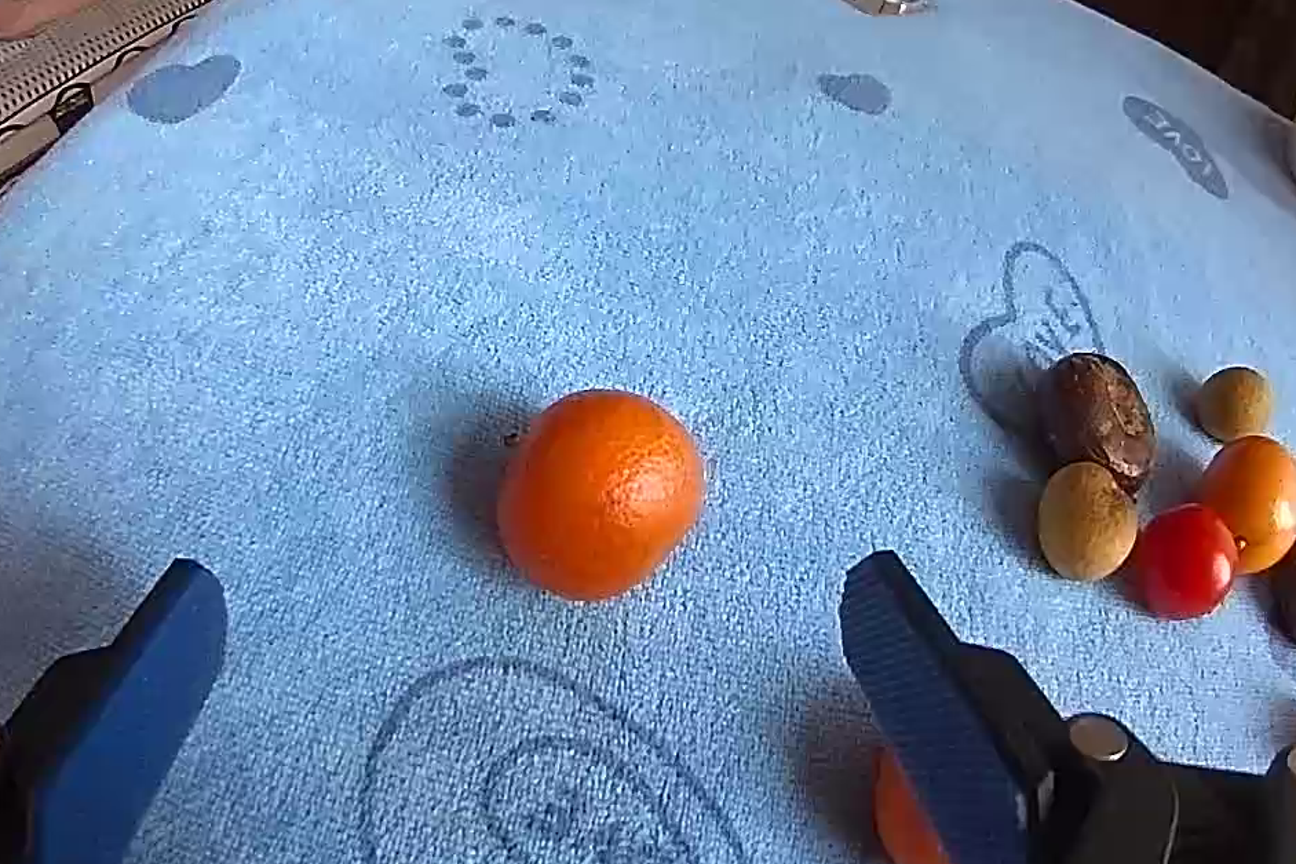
Suppose the robot is aiming for the round orange seen at 598,494 but is positioned above the red tomato seen at 1187,556 by mistake. To fix this, should it move right or left?
Answer: Left
If a horizontal line swept up the image from its bottom edge, which would it touch first, the dark brown fruit seen at 1095,419 or the red tomato seen at 1187,556?
Answer: The red tomato
If you pull the dark brown fruit seen at 1095,419 toward the centre of the photo, on which side of it are you, left or right?
Answer: Left
If the dark brown fruit seen at 1095,419 were pushed to the right in the image, would it end up nearer the photo's centre?
Answer: No
Suppose this photo were printed on window glass so it reads correctly from indoors. Seen from outdoors, is the red tomato seen at 1187,556 to the right or left of the round orange seen at 598,494?
Answer: Left
